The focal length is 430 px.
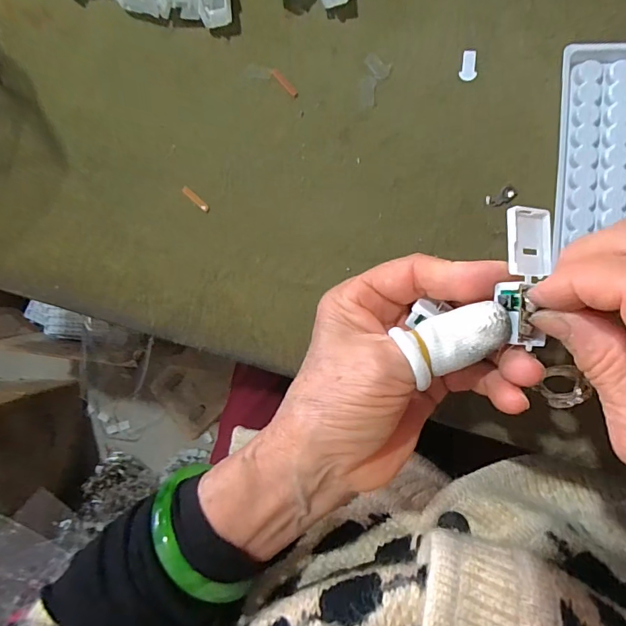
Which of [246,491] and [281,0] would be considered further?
[281,0]

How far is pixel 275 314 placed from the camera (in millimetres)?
262

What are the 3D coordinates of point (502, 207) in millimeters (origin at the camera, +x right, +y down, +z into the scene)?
(107, -60, 243)

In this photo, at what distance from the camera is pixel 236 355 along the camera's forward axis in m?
0.265

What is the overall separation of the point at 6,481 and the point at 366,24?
3.180 ft

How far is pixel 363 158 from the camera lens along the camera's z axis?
25.5 centimetres

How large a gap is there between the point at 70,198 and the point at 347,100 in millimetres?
189

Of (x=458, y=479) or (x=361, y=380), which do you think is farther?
(x=458, y=479)

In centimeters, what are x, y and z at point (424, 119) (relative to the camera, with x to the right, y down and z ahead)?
(6.5, -11.3, 25.2)

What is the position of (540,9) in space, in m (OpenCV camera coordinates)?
(0.128, -0.171, 0.244)

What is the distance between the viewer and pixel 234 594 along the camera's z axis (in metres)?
0.234

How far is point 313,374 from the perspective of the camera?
18.5 cm

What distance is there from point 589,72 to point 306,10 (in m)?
0.166

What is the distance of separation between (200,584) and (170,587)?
0.59 inches

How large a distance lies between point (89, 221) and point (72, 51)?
114mm

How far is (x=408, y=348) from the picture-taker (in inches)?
6.77

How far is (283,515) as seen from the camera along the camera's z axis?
0.204 metres

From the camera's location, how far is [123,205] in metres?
0.276

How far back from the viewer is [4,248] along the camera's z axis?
0.293 meters

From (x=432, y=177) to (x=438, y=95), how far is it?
48 millimetres

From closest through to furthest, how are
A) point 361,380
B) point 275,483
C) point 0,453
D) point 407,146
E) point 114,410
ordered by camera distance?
point 361,380 → point 275,483 → point 407,146 → point 0,453 → point 114,410

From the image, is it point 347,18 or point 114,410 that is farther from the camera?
point 114,410

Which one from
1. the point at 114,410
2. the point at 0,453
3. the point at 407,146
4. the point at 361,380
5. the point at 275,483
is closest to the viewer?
the point at 361,380
